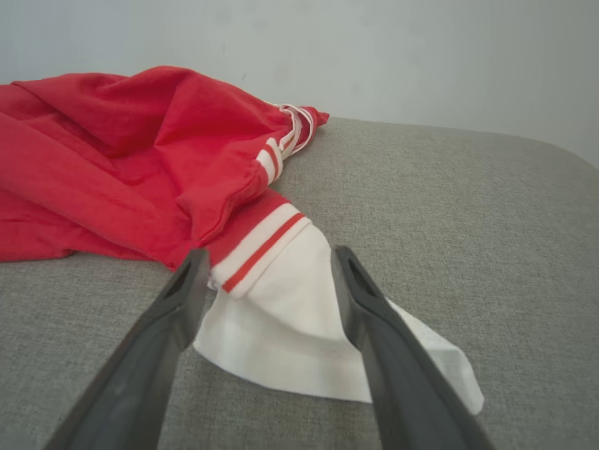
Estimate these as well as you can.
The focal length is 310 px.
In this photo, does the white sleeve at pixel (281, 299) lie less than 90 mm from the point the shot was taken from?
No
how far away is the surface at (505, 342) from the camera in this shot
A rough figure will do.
Its depth is about 148 mm.
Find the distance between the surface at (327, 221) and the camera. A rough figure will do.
Its depth is about 200 mm.
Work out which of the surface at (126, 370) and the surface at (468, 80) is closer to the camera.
The surface at (126, 370) is closer to the camera.
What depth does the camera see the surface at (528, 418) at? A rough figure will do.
It's about 124 mm away.
